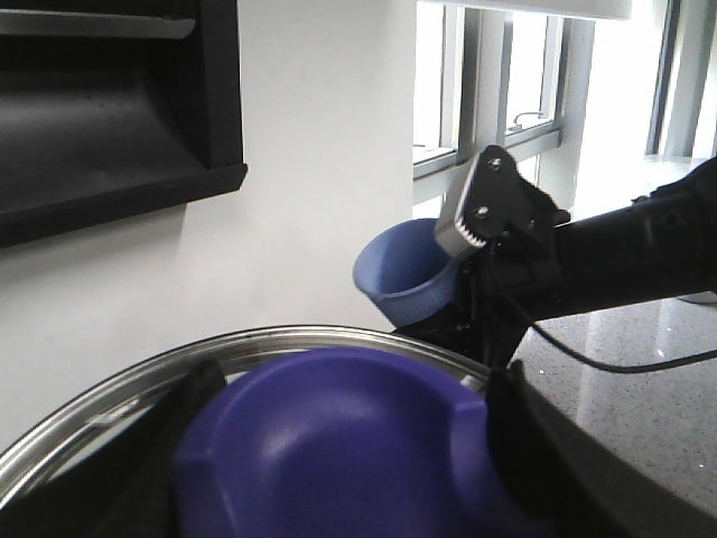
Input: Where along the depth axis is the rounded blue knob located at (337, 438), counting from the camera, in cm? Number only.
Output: 10.4
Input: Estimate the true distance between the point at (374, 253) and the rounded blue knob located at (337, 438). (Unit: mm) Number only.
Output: 271
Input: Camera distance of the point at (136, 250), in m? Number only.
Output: 0.446
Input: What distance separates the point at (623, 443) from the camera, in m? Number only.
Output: 0.606
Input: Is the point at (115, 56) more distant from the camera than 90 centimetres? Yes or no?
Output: no
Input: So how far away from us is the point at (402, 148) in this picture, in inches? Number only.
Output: 29.2
